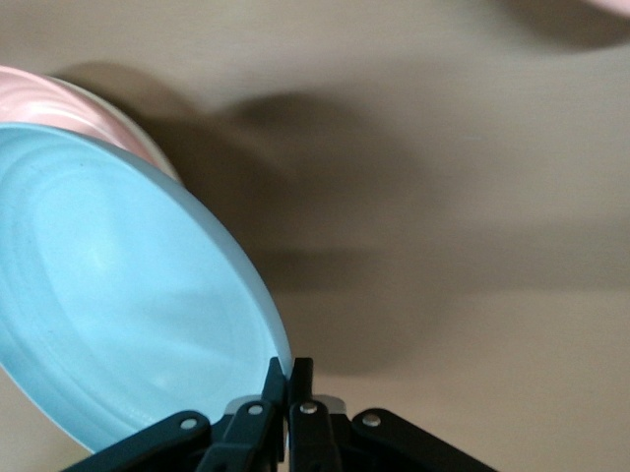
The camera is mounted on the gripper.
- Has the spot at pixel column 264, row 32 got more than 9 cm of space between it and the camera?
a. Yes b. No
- a.
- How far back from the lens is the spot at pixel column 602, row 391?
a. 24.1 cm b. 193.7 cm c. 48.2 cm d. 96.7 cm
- a.
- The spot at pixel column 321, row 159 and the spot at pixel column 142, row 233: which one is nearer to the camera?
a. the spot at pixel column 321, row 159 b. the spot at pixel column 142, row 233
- b.
